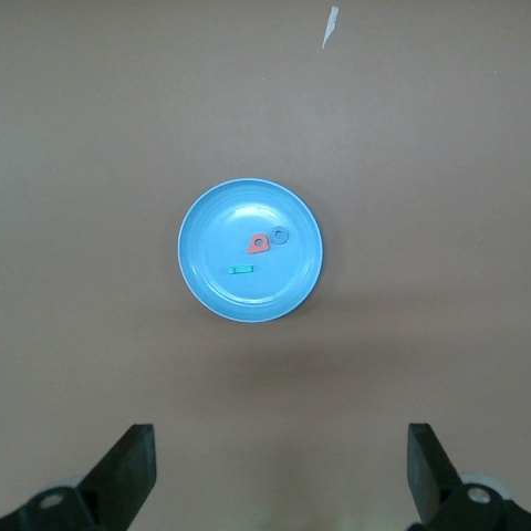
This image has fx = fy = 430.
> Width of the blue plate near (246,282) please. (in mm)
197 mm
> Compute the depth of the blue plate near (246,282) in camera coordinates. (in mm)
607 mm
